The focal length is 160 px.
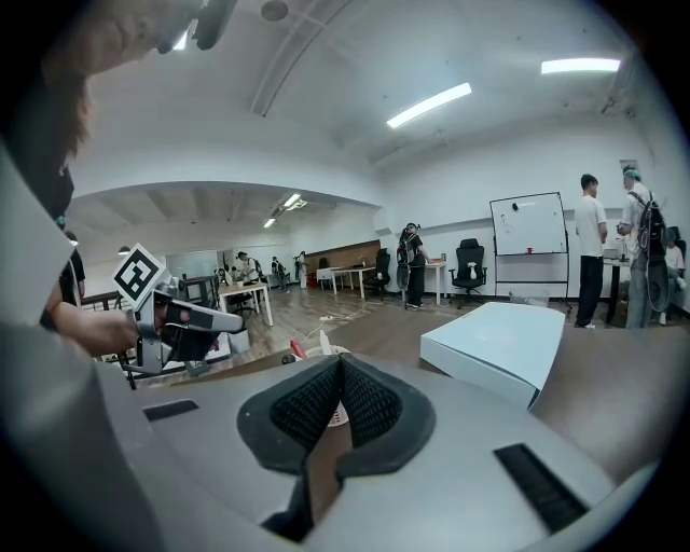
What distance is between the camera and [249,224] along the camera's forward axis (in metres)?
5.603

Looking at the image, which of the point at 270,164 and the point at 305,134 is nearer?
the point at 270,164

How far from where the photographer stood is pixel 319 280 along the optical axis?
6058 mm

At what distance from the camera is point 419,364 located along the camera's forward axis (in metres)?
0.308

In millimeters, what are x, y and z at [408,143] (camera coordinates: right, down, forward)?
(1338, -2643, 2641)

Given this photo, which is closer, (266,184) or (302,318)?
(266,184)

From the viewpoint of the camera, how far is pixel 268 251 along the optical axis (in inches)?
232.48

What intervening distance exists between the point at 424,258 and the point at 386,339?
2.757 metres

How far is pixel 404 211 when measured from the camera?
11.129ft

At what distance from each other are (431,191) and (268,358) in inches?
146.33

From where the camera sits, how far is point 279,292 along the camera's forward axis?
5864 mm

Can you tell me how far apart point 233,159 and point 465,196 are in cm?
377.5

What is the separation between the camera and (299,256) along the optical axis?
20.389 feet

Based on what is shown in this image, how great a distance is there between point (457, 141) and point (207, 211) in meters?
7.302

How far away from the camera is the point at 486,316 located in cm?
33.5

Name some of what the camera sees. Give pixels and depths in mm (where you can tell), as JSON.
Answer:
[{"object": "white box", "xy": [496, 345]}, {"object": "red-ended marker", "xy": [297, 352], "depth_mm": 238}]

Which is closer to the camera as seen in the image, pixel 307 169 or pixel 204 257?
pixel 307 169

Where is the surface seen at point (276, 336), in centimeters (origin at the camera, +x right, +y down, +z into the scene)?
(-96.9, 92.8, 223.4)
